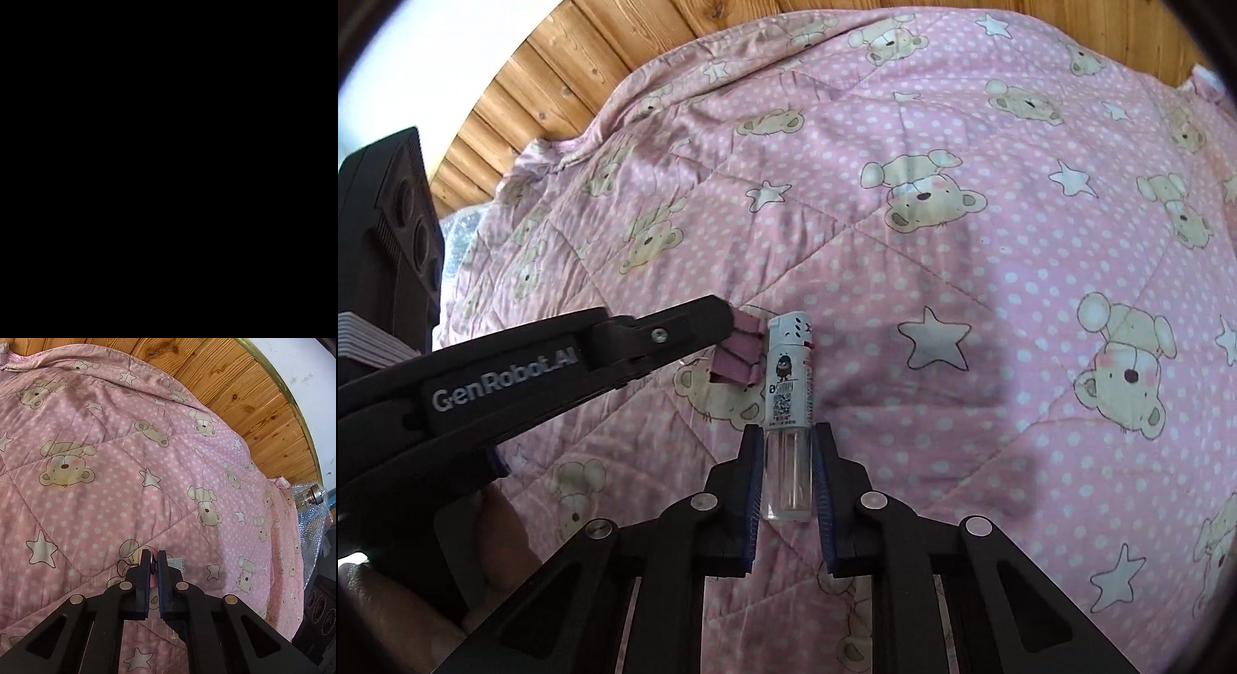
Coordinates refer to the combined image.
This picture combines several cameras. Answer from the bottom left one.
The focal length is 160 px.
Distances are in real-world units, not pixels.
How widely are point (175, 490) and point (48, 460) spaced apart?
14.4 centimetres

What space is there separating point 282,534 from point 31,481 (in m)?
0.468

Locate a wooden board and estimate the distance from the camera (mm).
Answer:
(243,397), 253 mm

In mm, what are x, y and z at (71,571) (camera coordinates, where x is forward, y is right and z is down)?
(96, -72, 49)

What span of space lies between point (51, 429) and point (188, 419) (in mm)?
213

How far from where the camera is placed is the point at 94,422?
15.5cm

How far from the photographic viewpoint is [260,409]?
26.9cm

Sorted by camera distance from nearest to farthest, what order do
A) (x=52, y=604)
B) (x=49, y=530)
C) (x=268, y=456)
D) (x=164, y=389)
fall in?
(x=52, y=604) < (x=49, y=530) < (x=164, y=389) < (x=268, y=456)

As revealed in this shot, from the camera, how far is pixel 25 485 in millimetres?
94

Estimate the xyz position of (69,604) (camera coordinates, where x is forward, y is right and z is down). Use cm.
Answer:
(5.4, -4.6, 4.7)

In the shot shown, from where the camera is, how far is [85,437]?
14.5 cm

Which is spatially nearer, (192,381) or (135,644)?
(135,644)

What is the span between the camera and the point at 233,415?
29.7 cm

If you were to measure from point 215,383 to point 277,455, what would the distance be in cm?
30.1

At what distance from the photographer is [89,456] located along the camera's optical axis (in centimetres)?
14.1

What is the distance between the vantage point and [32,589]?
71 millimetres

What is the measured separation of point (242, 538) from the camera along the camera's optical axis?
0.782 feet

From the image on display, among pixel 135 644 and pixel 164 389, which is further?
pixel 164 389
